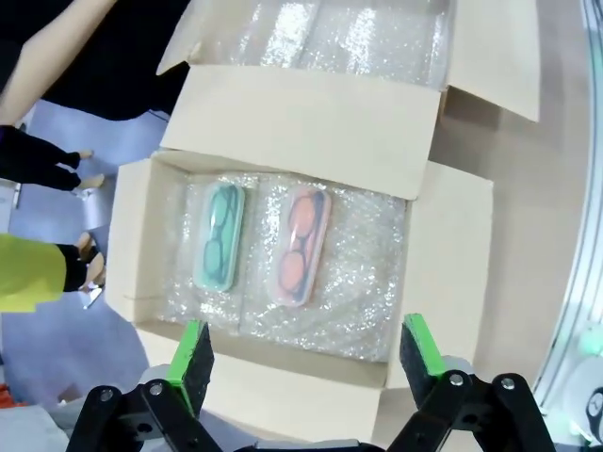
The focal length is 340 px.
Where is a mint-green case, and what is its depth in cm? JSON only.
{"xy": [214, 267], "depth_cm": 49.2}
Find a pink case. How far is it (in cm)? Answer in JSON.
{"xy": [306, 211], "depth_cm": 47.8}
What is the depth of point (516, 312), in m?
0.381
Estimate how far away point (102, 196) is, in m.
1.779
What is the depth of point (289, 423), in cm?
38.7
